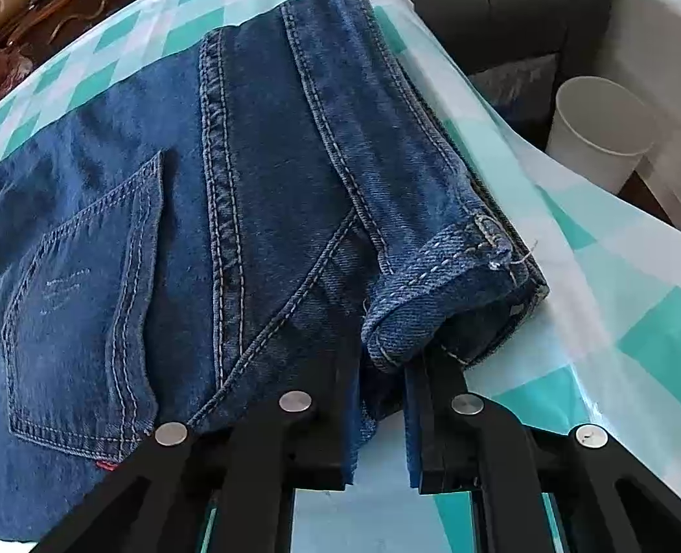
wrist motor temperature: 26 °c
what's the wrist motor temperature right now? 26 °c
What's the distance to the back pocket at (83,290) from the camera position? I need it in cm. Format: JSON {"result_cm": 15.7}
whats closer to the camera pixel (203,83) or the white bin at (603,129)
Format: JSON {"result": "pixel (203,83)"}
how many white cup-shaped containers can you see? just one
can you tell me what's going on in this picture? black gripper jaws are holding a bunched-up part of some blue jeans lying on a green and white checkered cover, with a white cup-shaped container off to the side.
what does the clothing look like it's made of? it looks like it's made of denim.
